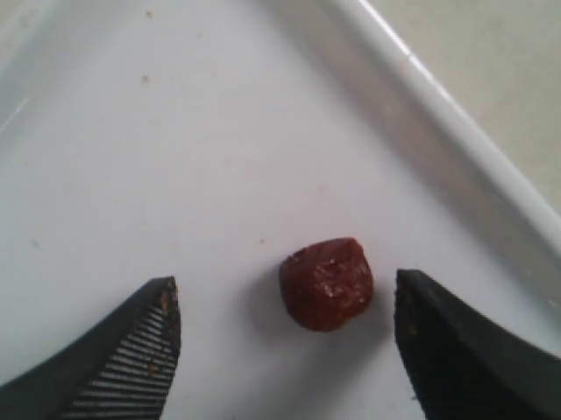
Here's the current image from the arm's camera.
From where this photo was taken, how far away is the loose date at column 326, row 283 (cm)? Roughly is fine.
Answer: approximately 11 cm
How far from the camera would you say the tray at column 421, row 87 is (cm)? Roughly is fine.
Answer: approximately 12 cm
